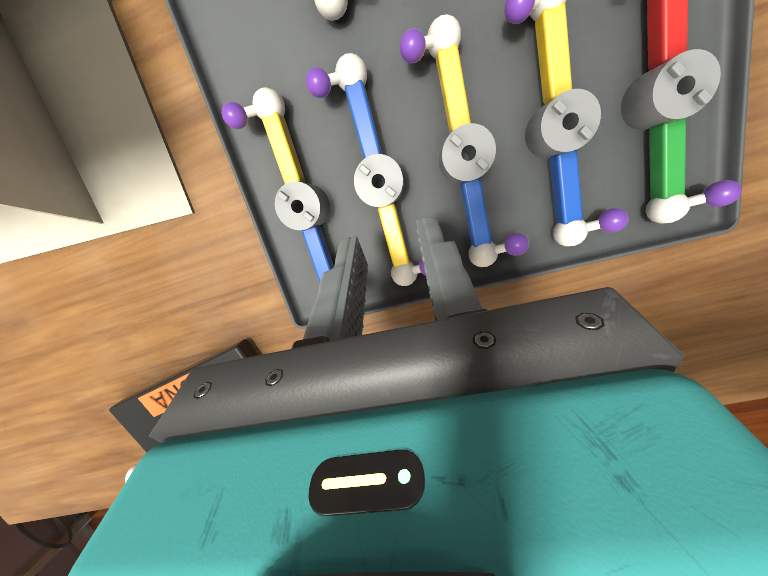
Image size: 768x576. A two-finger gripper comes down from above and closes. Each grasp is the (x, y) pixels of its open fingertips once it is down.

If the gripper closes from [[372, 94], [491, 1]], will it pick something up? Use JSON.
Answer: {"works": true}

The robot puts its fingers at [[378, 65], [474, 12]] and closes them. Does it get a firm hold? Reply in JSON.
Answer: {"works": true}

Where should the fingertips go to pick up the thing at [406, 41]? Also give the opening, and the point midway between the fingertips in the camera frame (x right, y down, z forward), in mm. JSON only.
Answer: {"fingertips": [[420, 102], [478, 61]], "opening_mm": 40, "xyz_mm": [41, -129, 171]}

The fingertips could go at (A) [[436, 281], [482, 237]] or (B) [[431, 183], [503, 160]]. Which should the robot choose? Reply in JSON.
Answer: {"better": "B", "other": "finger_hits_object"}

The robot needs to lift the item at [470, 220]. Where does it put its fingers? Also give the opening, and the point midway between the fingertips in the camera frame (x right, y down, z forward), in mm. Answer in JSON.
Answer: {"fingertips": [[445, 210], [496, 190]], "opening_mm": 36, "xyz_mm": [61, -61, 192]}

